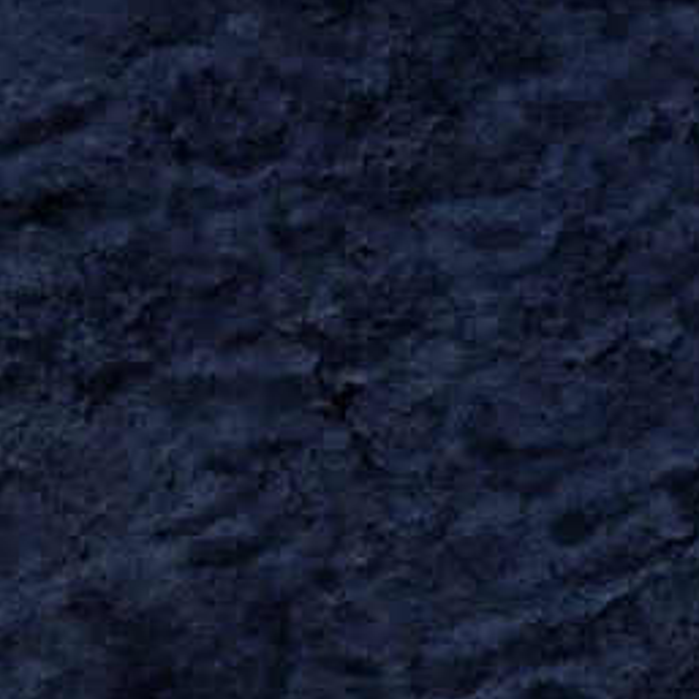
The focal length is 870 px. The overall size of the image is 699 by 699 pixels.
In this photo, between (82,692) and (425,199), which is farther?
(82,692)

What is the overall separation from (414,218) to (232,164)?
39cm

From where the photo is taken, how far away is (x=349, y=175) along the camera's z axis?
6.00 ft

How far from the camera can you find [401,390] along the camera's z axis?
1851 mm

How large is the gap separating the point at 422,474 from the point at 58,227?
35.1 inches

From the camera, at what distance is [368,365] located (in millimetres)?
1853

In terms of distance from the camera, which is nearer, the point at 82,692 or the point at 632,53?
the point at 632,53

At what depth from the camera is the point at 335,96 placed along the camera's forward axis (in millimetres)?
1821

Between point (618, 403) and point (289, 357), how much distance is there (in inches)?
27.5

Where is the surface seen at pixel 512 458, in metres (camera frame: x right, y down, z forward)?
(0.35, 0.22, 1.84)

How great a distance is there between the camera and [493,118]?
1.80m

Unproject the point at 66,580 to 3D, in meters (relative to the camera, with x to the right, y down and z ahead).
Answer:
(-0.52, 0.43, 1.93)

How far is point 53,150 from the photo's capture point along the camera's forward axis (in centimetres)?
187

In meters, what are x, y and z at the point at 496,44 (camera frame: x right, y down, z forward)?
(0.32, -0.66, 1.79)

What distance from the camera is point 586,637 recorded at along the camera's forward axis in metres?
1.86

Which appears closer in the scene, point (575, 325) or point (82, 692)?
point (575, 325)

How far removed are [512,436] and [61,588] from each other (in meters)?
0.93

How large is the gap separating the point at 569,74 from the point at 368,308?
0.66m

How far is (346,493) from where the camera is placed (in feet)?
6.15

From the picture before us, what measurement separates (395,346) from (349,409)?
158mm

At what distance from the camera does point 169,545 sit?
1.91 metres
